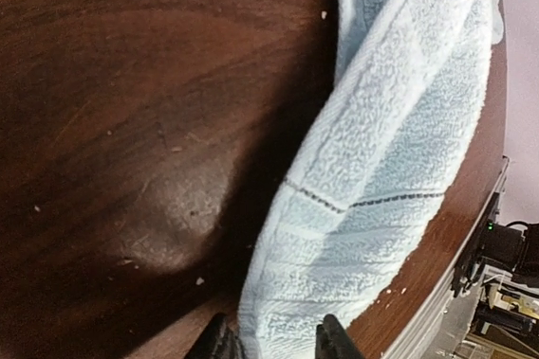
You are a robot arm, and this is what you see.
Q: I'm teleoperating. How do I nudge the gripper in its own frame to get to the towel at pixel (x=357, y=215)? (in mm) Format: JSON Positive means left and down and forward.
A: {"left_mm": -33, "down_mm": -15, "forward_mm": 44}
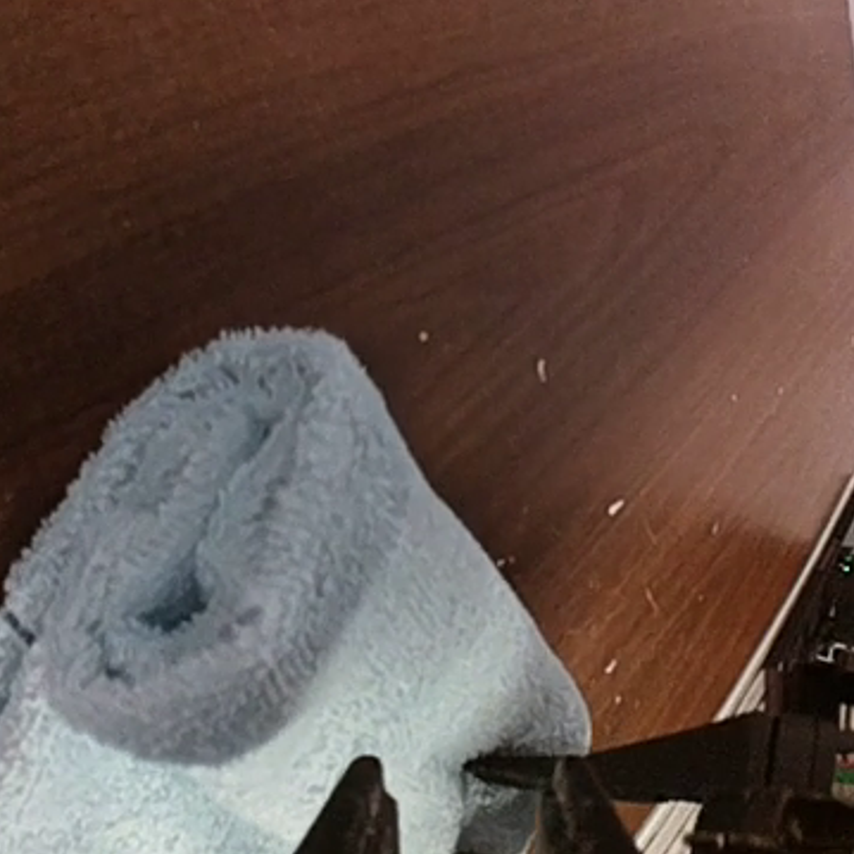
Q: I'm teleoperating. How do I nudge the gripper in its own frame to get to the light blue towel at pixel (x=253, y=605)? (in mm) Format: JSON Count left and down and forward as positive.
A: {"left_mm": 30, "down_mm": -14, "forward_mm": 21}
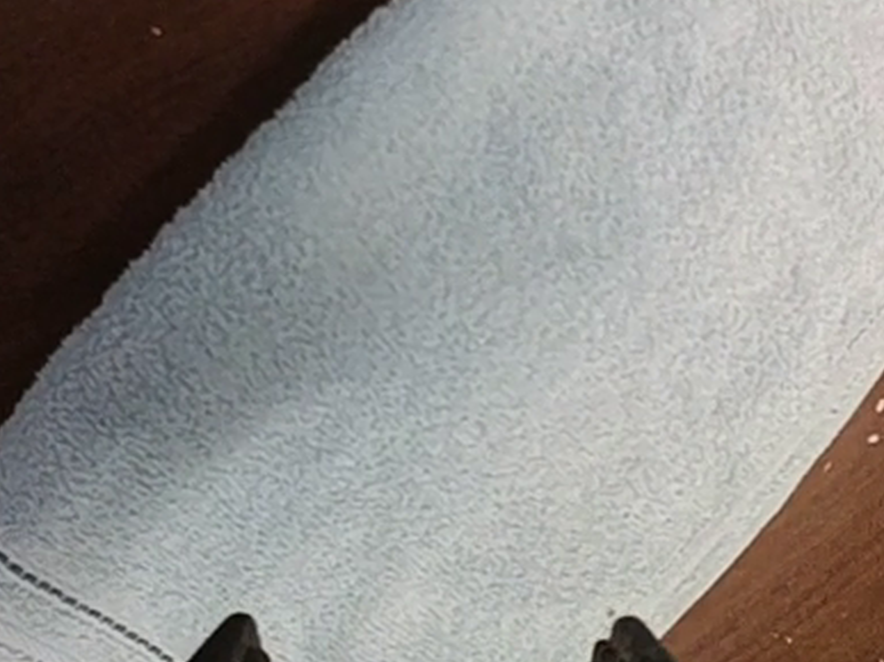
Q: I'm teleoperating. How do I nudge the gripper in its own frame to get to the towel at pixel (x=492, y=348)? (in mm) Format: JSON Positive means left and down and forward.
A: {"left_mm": -13, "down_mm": -2, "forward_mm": 78}
